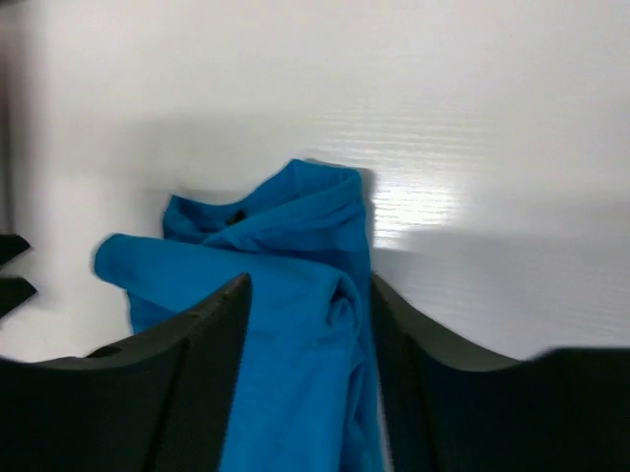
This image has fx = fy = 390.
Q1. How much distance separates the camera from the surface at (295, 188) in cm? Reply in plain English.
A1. Close to 24.7 centimetres.

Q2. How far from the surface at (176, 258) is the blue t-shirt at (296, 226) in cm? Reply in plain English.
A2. Roughly 8.5 centimetres in a straight line.

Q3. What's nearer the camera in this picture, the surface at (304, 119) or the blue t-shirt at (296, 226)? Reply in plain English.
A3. The blue t-shirt at (296, 226) is closer.

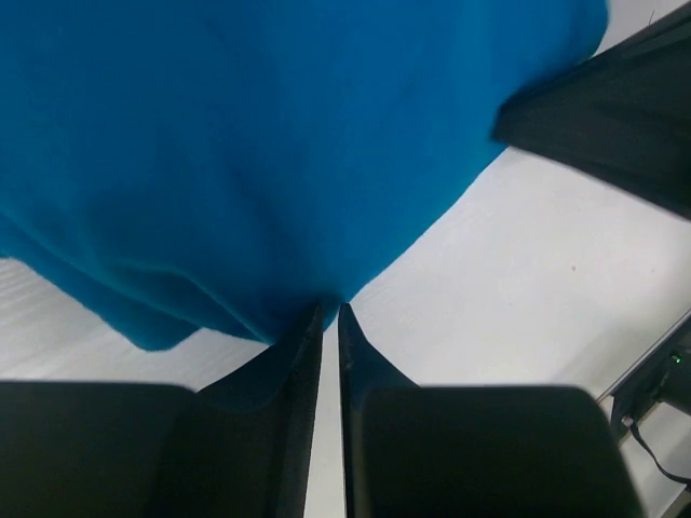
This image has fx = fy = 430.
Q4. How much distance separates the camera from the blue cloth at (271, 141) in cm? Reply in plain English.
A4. Close to 12.3 centimetres.

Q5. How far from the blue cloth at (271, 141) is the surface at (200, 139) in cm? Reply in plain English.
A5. Roughly 2.0 centimetres in a straight line.

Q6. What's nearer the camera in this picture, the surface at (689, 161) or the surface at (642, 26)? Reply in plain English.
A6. The surface at (689, 161) is closer.

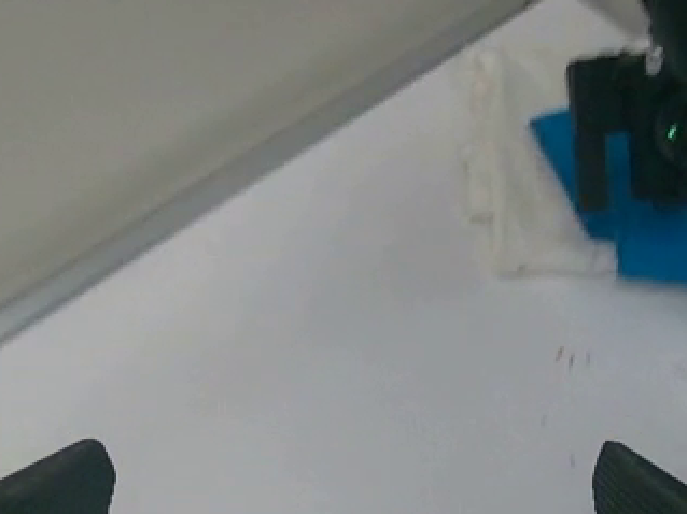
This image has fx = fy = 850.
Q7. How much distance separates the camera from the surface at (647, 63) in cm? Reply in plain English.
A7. Close to 53.5 centimetres.

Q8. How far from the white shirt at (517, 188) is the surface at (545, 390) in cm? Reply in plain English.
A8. Roughly 17.3 centimetres in a straight line.

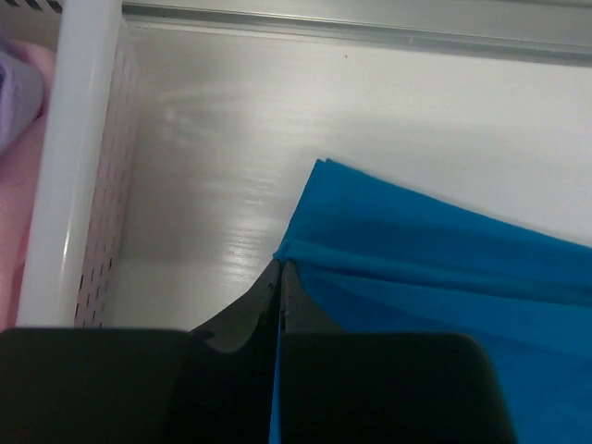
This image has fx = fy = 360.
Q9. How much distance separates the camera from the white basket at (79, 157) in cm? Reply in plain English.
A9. Close to 8.8 centimetres.

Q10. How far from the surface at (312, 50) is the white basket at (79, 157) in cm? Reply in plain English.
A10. Roughly 14.0 centimetres in a straight line.

